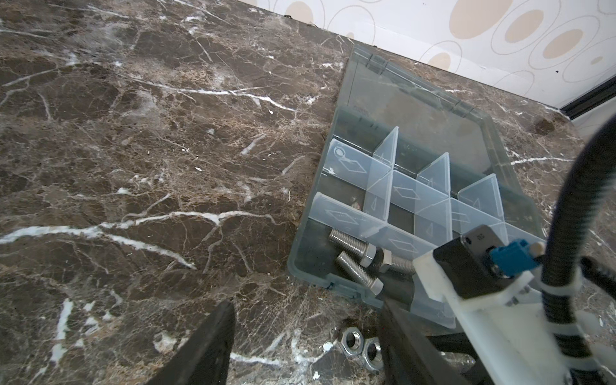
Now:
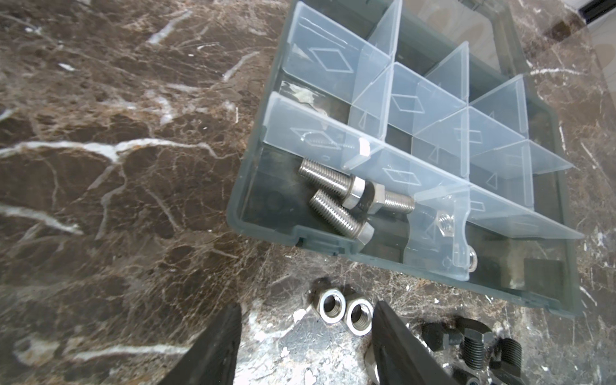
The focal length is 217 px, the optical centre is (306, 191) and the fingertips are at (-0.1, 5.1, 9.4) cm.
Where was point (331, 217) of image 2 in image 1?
[351, 272]
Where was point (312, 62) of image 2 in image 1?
[340, 166]
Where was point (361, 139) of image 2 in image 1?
[371, 219]
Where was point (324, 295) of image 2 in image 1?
[346, 331]
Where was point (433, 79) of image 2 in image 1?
[426, 175]
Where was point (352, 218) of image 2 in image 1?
[367, 274]
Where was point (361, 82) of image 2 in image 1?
[372, 178]
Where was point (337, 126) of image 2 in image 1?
[356, 212]
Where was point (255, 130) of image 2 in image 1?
[305, 211]
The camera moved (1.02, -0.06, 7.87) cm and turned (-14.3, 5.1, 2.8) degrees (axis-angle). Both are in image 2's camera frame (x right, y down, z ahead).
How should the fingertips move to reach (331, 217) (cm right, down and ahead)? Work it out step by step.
In image 1: (351, 272)
Lens distortion: small
With the camera's turn undone = (351, 272) rotated by (14.3, -5.1, -2.8) degrees = (331, 212)
Parallax in y = 212 - 217 = -5 px, too small to triangulate
Depth by eye ≈ 15.9 cm
Right of the camera = (x - centre x) * depth / focal length = (331 - 306) * 15.9 / 217 = 1.8 cm
Down from the camera = (y - centre y) * depth / focal length = (217 - 191) * 15.9 / 217 = 1.9 cm
From the fingertips = (right, down, depth) - fingertips = (1.8, 1.9, 15.9) - (-0.1, 5.1, 9.4) = (1.9, -3.2, 6.5) cm
Between the fingers? no
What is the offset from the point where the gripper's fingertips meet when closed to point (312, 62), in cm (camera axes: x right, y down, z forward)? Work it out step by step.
In image 1: (340, 166)
Lens distortion: small, but non-square pixels can throw off triangulation
Depth by eye ≈ 16.8 cm
Right of the camera ≈ 0.5 cm
Down from the camera ≈ -9.4 cm
From the fingertips = (right, down, depth) - fingertips = (0.5, -9.4, 16.8) - (-0.1, 5.1, 9.4) = (0.6, -14.5, 7.4) cm
Between the fingers? no
